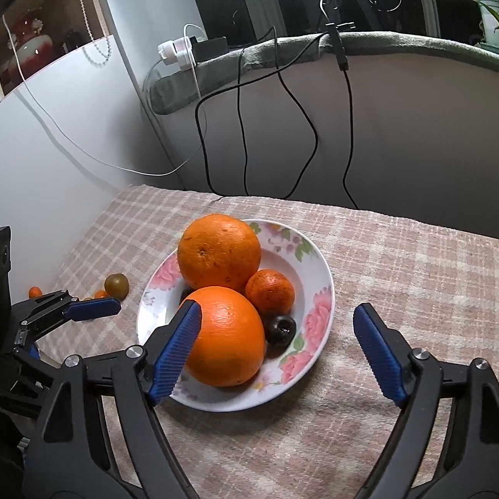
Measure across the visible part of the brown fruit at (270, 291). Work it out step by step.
Real size ≈ 3.9 cm
Opposite edges: (254, 273), (288, 312)
Apparent size = sqrt((288 - 254)^2 + (312 - 273)^2) = 52 px
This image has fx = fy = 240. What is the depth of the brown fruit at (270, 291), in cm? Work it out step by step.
Distance = focal length * real size / apparent size = 240 * 3.9 / 52 = 18.0 cm
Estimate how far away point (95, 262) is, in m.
0.320
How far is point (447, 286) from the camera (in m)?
0.170
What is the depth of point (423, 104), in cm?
22.6
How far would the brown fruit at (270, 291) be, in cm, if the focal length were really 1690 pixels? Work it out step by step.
Distance = focal length * real size / apparent size = 1690 * 3.9 / 52 = 126.8 cm
